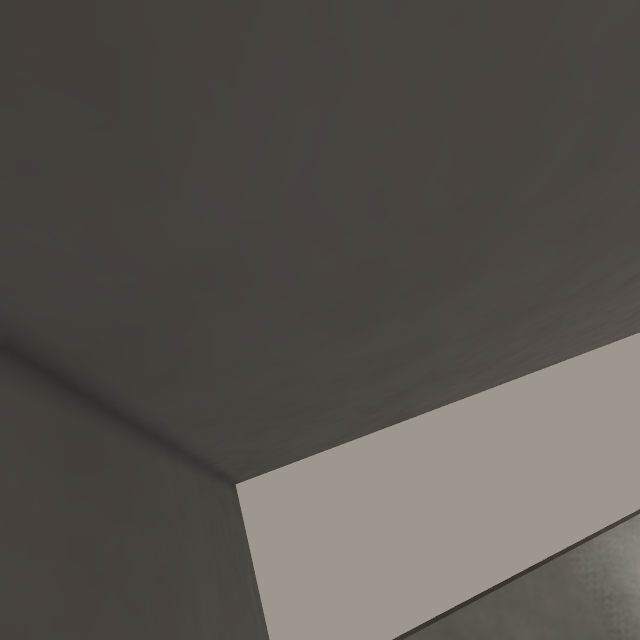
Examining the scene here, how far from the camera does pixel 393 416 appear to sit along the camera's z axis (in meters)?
1.415

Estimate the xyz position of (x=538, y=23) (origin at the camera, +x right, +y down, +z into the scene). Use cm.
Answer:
(15.0, -20.3, 23.5)

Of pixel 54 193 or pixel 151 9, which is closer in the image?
pixel 151 9

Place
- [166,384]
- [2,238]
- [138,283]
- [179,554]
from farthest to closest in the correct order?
[179,554], [166,384], [138,283], [2,238]

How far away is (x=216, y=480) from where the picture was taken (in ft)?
3.581

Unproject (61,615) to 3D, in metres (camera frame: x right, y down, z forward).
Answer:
(-0.220, 0.252, 0.292)

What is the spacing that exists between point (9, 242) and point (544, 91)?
0.425m

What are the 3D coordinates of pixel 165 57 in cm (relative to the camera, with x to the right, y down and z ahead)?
(-8.1, -13.8, 18.0)

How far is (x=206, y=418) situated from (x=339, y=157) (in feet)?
1.818

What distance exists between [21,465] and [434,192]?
1.483 ft

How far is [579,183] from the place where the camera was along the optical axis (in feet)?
1.386

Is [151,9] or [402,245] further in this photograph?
[402,245]

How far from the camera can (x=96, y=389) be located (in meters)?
0.432

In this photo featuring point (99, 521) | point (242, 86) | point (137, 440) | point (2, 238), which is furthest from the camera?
point (137, 440)

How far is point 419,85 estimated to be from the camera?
242 mm

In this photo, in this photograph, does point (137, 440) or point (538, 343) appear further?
point (538, 343)

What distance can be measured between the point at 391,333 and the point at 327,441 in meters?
0.876

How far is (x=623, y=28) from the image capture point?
0.261 metres

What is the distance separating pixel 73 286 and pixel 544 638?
6.100ft

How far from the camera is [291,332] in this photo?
48.6cm

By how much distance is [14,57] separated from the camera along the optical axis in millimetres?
161

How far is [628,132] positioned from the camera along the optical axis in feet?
1.218

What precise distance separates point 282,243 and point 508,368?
1.384 metres
